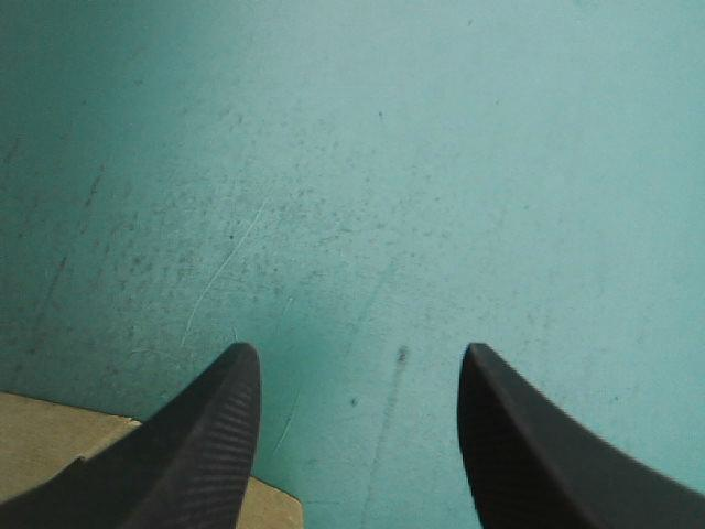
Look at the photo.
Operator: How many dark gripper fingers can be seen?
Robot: Two
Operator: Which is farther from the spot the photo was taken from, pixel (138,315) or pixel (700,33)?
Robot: Pixel (700,33)
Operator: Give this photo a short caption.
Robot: Gripper over a scuffed teal surface
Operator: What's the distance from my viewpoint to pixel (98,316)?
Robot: 29.5 cm
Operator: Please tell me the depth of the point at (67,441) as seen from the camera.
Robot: 28.1 cm
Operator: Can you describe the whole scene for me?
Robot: A blue-green surface with scratches, scuffs and dark specks fills most of the view. Two dark gripper fingers reach in from the bottom edge. Something flat and tan, like cardboard or wood, shows in the lower left corner, partly behind the left finger.
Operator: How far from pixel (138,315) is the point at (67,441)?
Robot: 7.0 cm
